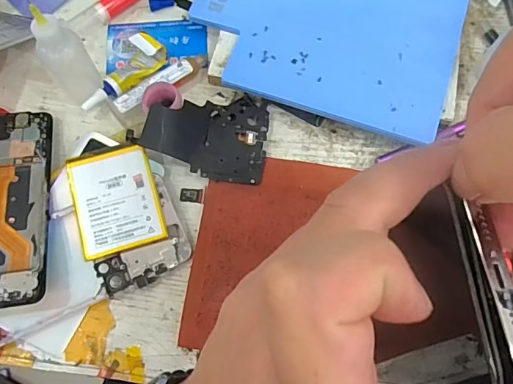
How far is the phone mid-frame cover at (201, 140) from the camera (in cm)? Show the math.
Opposite edges: (134, 140), (266, 140)
Actual span ≈ 10.4 cm
Apparent span = 266 - 134 = 132 px
Focal length ≈ 450 px
Depth = focal length × actual span / apparent span = 450 × 10.4 / 132 = 35.5 cm
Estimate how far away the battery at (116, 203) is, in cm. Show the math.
Opposite edges: (102, 152), (128, 250)
Actual span ≈ 7.6 cm
Apparent span = √((128 - 102)² + (250 - 152)²) = 101 px
Depth = focal length × actual span / apparent span = 450 × 7.6 / 101 = 33.9 cm
